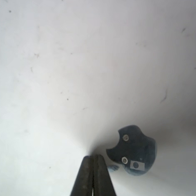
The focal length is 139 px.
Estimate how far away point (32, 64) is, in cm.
9.8
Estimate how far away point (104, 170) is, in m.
0.075
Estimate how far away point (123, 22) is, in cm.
8.5
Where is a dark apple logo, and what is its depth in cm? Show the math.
Position in the image: (133, 149)
Endpoints: (119, 139), (153, 164)
Apparent size = √((153 − 119)² + (164 − 139)²) = 42 px
True size ≈ 3.1 cm
Distance from the camera = focal length × true size / apparent size = 139 × 3.1 / 42 = 10.3 cm
